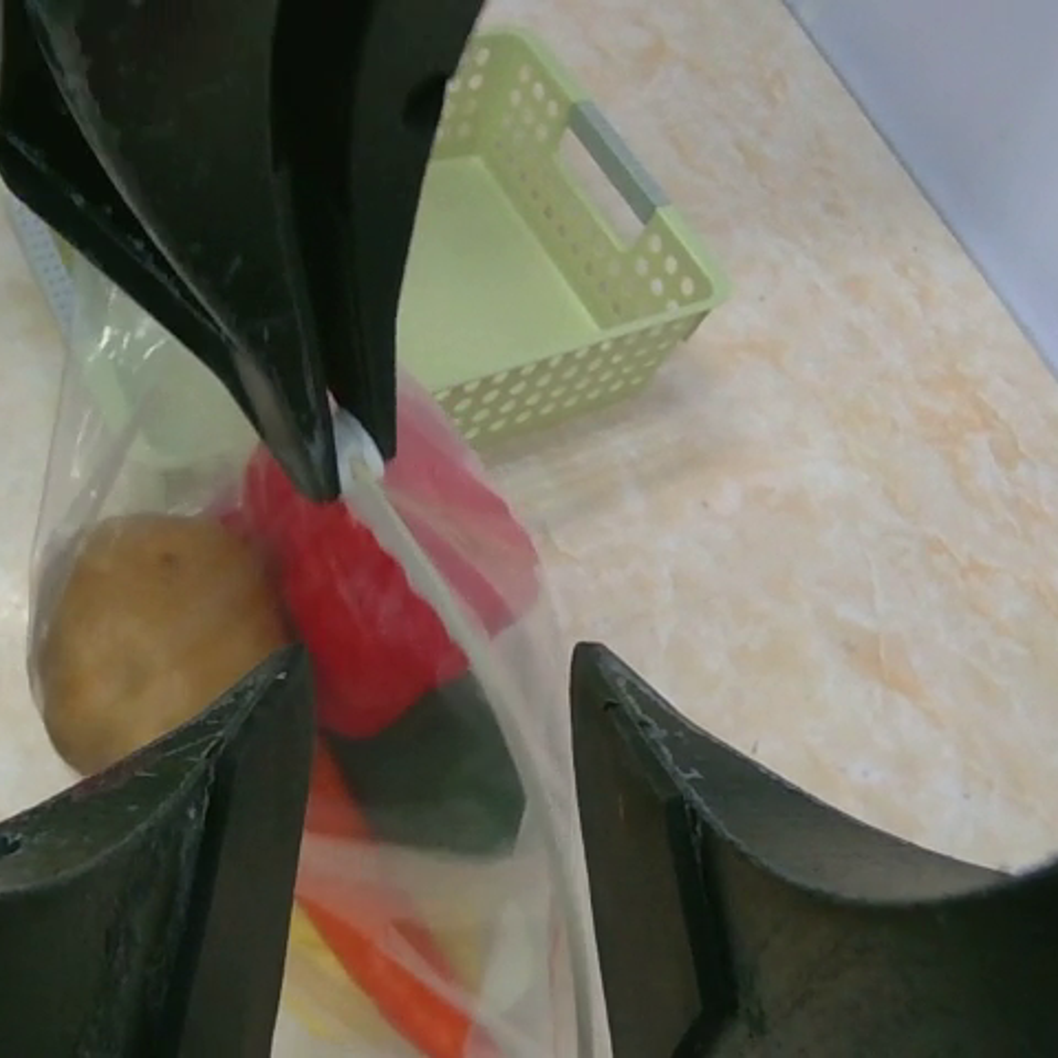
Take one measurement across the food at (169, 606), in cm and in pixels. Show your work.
True span ≈ 5.9 cm
Endpoints: (40, 681), (256, 557)
Span in pixels = sqrt((256 - 40)^2 + (681 - 557)^2) = 249 px
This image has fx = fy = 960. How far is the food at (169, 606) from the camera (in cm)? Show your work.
Distance from the camera = focal length * true span / span in pixels = 960 * 5.9 / 249 = 22.7 cm
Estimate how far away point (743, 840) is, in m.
0.08
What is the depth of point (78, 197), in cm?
14.2
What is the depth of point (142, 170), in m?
0.10
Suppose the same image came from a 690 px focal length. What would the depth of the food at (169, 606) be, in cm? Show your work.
Distance from the camera = focal length * true span / span in pixels = 690 * 5.9 / 249 = 16.3 cm
